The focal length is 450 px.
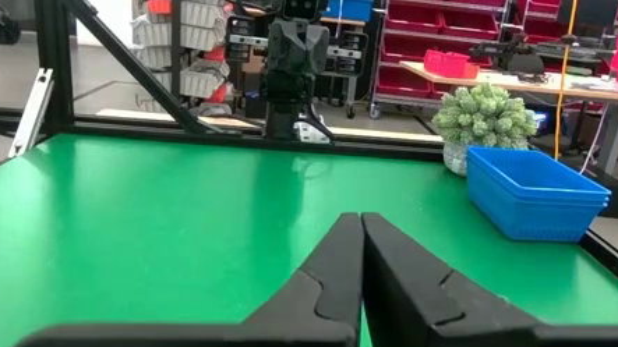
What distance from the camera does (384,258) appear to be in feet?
0.27

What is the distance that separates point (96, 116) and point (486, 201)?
2.116 feet

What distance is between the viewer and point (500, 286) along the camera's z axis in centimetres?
43.6

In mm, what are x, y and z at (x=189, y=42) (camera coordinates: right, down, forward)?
(-720, -789, 2696)

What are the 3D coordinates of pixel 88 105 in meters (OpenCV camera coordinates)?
(-1.867, -0.581, 3.825)

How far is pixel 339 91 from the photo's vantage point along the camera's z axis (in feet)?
15.29

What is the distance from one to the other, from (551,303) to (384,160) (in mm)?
384

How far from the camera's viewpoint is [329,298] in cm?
6.5

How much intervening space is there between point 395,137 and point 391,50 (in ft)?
12.92

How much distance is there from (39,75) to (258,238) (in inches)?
18.55

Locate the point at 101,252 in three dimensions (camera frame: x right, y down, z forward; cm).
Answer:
(-19.2, 7.3, 42.3)

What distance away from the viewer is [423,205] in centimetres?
60.5

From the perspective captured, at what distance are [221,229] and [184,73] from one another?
8.229 ft

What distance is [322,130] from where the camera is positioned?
79.0 centimetres

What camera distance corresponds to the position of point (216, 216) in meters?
0.52

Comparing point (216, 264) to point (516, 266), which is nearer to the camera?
point (216, 264)

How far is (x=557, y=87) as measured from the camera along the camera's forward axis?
2513 millimetres

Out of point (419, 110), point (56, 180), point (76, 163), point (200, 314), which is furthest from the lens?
point (419, 110)

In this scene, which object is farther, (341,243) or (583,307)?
(583,307)

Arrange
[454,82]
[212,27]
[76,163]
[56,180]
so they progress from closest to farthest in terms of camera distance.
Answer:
[56,180], [76,163], [454,82], [212,27]

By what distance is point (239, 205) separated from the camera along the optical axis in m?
0.55

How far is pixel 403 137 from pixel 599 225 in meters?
2.47

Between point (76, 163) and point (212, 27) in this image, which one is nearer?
point (76, 163)
